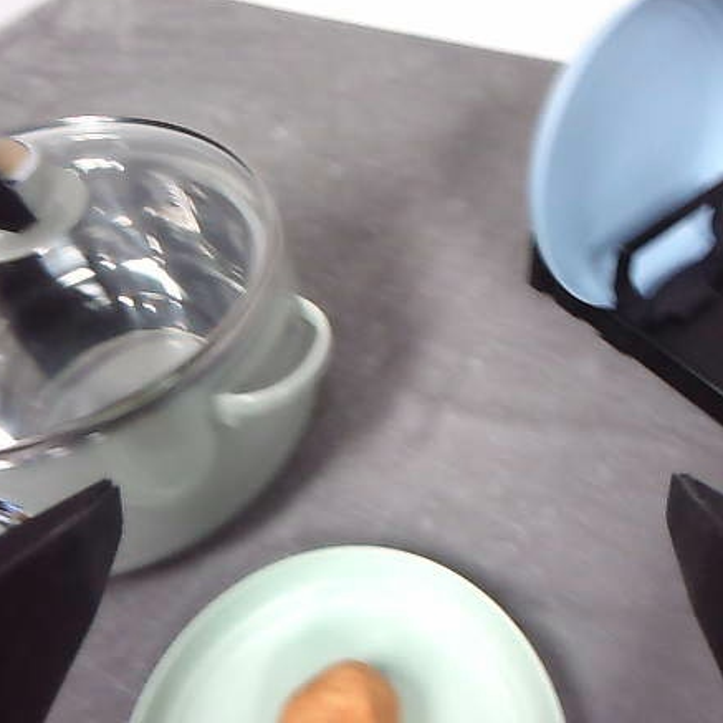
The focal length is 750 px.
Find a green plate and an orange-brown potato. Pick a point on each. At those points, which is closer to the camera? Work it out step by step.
Green plate: pixel (386, 608), depth ≈ 39.1 cm
Orange-brown potato: pixel (349, 690), depth ≈ 32.4 cm
Depths: 32.4 < 39.1
Closer: orange-brown potato
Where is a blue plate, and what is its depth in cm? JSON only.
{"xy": [657, 111], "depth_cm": 47.9}
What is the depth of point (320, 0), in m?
0.84
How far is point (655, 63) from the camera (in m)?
0.46
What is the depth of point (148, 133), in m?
0.45
